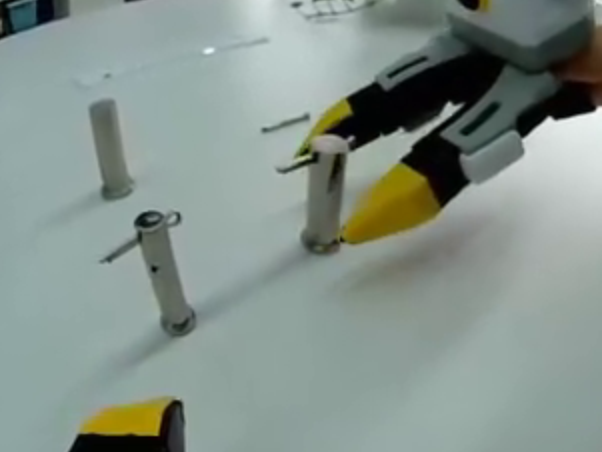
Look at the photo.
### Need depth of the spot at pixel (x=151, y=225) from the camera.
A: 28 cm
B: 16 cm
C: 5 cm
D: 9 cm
B

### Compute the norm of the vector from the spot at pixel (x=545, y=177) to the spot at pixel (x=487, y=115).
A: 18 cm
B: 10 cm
A

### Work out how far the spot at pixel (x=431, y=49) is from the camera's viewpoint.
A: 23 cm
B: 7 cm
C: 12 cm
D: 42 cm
A

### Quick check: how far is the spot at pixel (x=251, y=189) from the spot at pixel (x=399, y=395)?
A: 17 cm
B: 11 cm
A

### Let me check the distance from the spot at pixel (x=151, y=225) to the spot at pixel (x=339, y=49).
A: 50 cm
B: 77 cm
A

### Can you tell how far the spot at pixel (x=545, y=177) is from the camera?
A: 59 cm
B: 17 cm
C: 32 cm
C

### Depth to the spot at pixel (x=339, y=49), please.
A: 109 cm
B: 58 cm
B

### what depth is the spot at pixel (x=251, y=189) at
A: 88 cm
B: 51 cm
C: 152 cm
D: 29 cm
D

